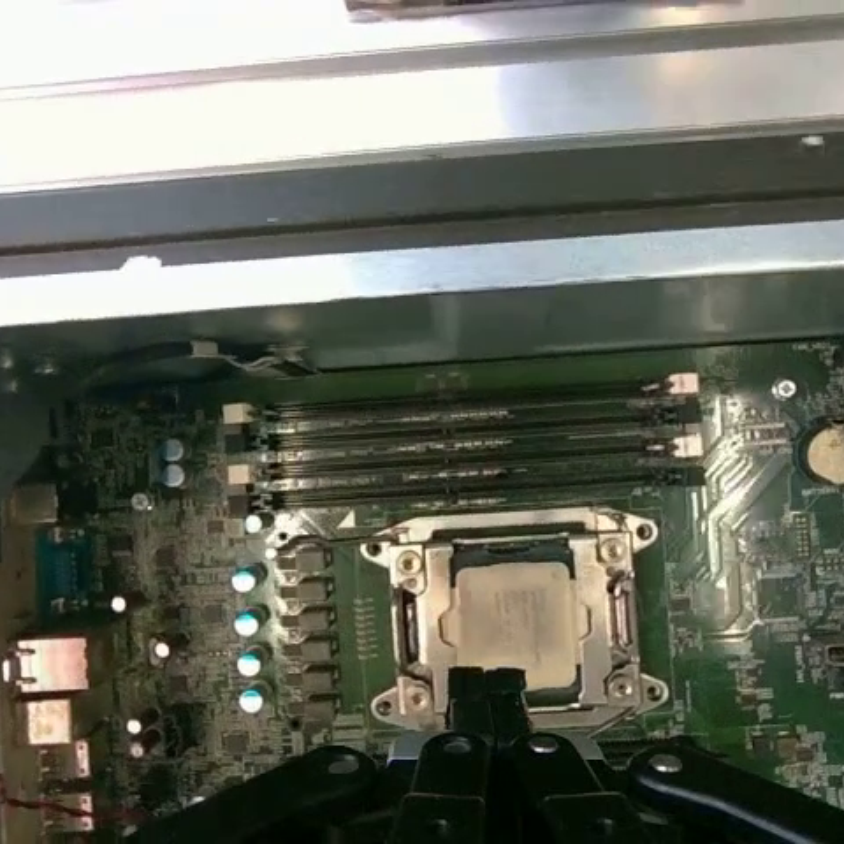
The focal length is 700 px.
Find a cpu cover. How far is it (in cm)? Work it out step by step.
Position in the image: (417, 591)
Endpoints: (393, 632), (635, 615)
Span in pixels = √((635 - 393)² + (632 - 615)²) = 243 px
Actual span ≈ 8.2 cm
Distance = focal length · actual span / span in pixels = 700 · 8.2 / 243 = 23.6 cm
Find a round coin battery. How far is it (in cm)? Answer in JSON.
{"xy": [832, 452], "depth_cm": 23.5}
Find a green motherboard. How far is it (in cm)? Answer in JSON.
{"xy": [760, 510], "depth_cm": 24.1}
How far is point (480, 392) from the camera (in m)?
0.243
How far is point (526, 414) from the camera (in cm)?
24.3
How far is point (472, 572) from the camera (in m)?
0.235
